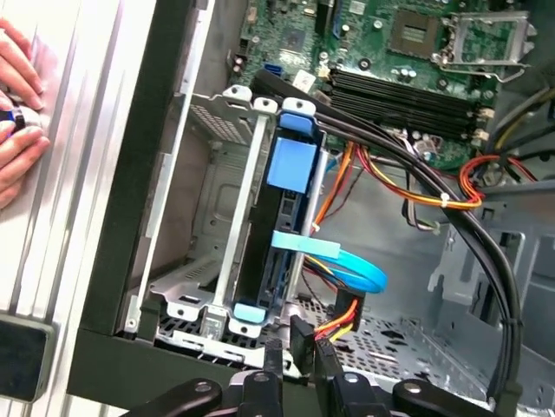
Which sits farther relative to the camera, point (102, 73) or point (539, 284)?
point (102, 73)

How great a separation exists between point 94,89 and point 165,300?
271 millimetres

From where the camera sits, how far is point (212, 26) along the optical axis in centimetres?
25.7

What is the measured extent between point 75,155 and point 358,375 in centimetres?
35.5

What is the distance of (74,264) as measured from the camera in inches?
13.92

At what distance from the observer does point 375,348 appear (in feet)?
0.813

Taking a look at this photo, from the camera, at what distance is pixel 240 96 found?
18.5 centimetres

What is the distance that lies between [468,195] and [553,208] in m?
0.061

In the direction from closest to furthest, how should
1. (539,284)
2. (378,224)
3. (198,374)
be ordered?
(198,374) → (539,284) → (378,224)

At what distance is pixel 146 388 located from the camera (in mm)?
173

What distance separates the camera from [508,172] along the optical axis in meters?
0.304

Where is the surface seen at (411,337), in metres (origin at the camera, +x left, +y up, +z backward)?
(-0.115, -0.108, -0.294)

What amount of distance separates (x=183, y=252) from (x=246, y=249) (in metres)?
0.137

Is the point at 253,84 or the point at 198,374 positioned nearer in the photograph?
the point at 198,374

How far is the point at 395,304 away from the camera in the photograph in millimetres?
339

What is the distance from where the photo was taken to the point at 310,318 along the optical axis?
0.285m

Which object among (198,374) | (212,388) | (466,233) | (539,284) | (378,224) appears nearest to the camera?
(212,388)

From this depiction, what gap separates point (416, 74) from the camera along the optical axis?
0.319 metres

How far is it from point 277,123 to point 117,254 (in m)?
0.108

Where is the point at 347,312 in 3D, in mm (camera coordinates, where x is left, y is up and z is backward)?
(-39, -56, -192)

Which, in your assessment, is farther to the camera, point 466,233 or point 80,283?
point 80,283

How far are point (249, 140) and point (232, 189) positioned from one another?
0.220ft

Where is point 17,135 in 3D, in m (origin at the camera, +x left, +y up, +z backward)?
(0.247, 0.072, -0.323)
